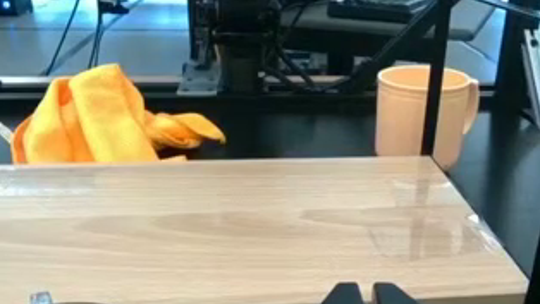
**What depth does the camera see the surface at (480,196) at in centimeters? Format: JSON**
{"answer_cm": 50}

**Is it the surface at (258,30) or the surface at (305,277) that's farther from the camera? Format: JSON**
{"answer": "surface at (258,30)"}

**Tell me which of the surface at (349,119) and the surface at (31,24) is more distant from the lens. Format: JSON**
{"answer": "surface at (31,24)"}

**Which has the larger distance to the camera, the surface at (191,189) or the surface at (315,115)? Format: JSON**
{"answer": "surface at (315,115)"}

